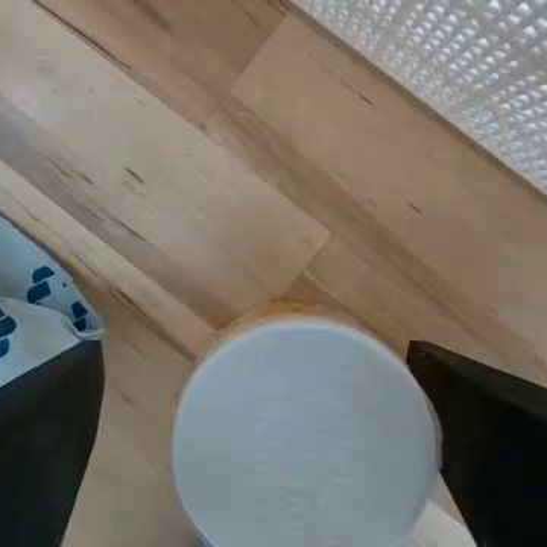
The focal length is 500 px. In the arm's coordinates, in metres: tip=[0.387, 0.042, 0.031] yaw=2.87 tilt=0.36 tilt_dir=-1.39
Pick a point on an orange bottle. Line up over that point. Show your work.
Orange bottle: at (306, 441)
Spot straight below the gripper: (264, 358)
Gap right in the image: about 0.009 m
Gap up in the image: about -0.007 m
Image right, in the arm's axes = (cos(yaw), sin(yaw)) = (cos(2.87), sin(2.87)) = (-0.963, 0.268)
Image up, in the arm's axes = (-sin(yaw), cos(yaw)) = (-0.268, -0.963)
Move = gap right * image right + gap up * image up = 0.009 * (-0.963, 0.268) + (-0.007) * (-0.268, -0.963) = (-0.007, 0.009) m
Goal = tip + move = (0.387, 0.042) + (-0.007, 0.009) = (0.380, 0.051) m
Distance to move = sqrt((-0.007)^2 + 0.009^2) = 0.011 m
Lined up before the move (within 0.02 m)? 0.011 < 0.02, so yes
